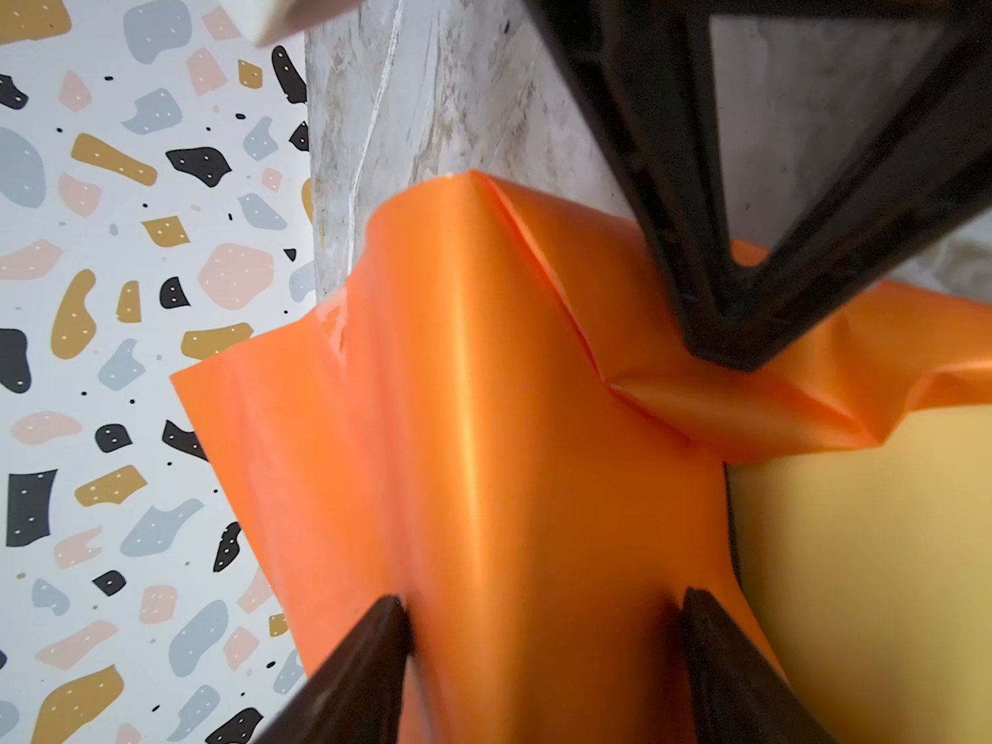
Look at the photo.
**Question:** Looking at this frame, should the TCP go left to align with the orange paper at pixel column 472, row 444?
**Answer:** yes

